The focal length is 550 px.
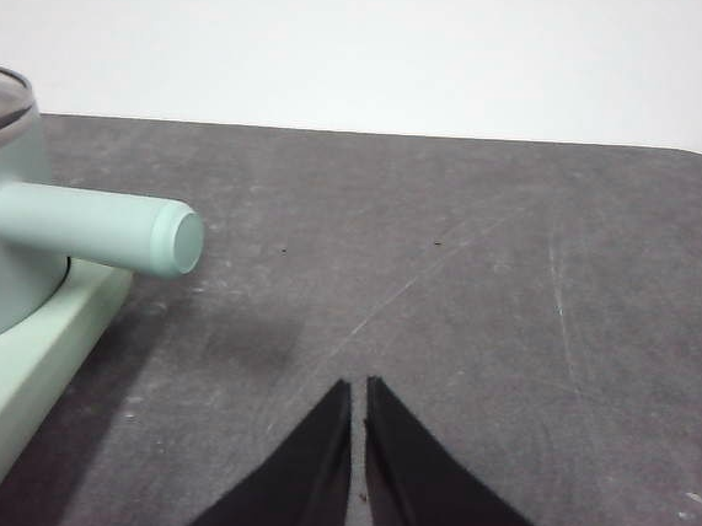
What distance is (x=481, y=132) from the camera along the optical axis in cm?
70.8

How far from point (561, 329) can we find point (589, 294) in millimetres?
57

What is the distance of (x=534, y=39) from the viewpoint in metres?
0.650

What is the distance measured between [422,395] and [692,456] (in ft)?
0.455

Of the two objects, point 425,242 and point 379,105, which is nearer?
point 425,242

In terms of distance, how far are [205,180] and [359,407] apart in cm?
33.8

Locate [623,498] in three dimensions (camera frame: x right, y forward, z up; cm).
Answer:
(12.7, 25.7, -10.9)

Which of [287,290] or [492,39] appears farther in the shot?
[492,39]

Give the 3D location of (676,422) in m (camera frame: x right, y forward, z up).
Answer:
(0.176, 0.300, -0.086)

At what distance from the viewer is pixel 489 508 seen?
2.87 inches

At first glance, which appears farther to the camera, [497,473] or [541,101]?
[541,101]

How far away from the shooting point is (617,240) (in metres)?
0.484

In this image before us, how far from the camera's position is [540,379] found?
325 millimetres

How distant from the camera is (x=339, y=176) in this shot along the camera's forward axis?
58.0 cm

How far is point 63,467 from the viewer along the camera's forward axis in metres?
0.258

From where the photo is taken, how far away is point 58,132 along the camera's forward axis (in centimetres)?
65.2

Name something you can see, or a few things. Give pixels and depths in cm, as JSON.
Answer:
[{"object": "bare table", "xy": [470, 278], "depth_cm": 41.8}]

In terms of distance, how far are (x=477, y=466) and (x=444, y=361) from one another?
0.076 m
